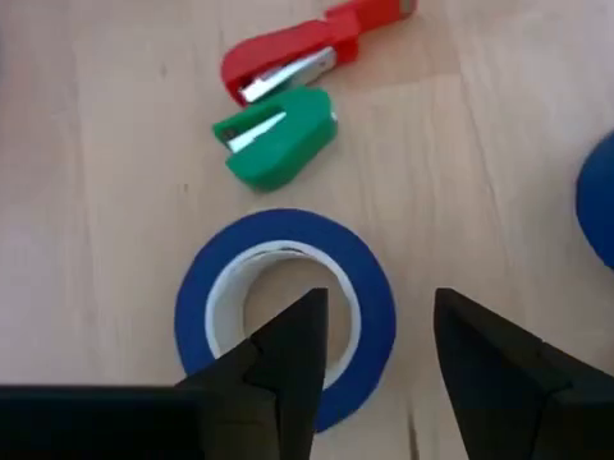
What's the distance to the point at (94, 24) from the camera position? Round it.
The depth is 17 cm.

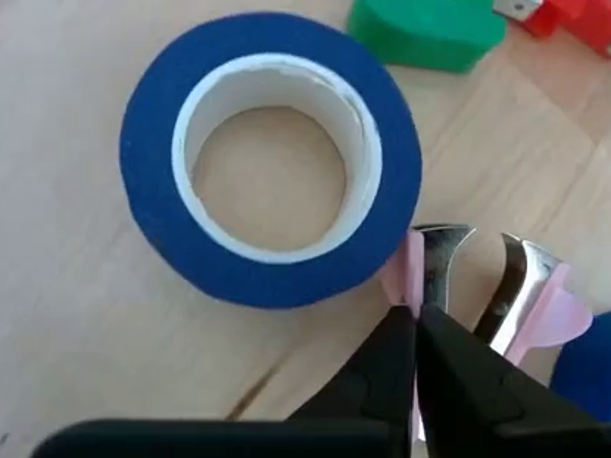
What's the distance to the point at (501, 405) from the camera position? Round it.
The depth is 6 cm.

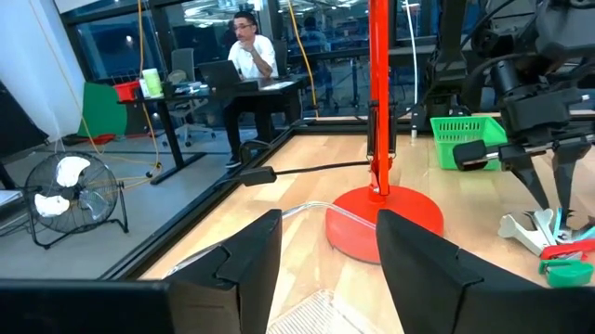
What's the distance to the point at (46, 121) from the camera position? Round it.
The depth is 357 cm.

